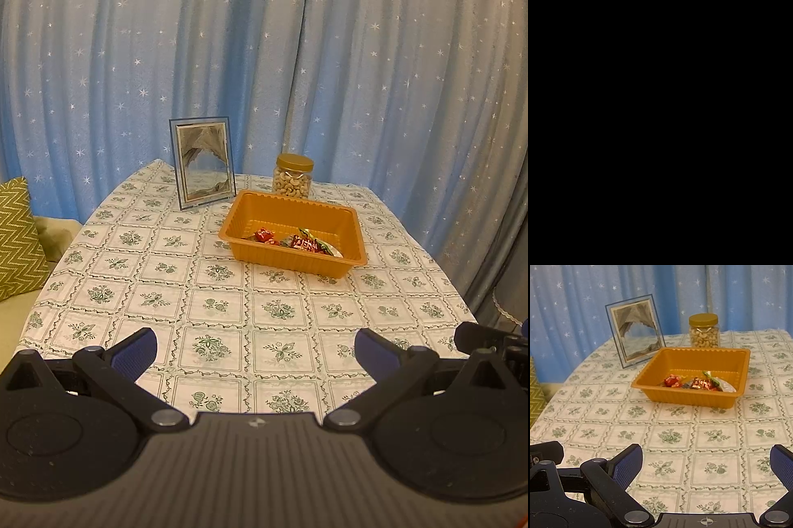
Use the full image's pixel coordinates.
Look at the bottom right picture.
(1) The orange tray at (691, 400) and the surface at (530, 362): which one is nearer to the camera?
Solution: orange tray at (691, 400)
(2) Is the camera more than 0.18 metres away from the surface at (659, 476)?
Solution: Yes
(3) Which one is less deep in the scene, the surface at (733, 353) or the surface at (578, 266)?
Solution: surface at (733, 353)
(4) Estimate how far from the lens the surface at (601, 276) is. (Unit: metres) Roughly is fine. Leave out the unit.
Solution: 0.98
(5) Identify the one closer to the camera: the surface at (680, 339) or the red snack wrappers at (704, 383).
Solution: red snack wrappers at (704, 383)
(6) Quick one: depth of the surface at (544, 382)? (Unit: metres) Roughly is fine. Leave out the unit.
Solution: 1.40
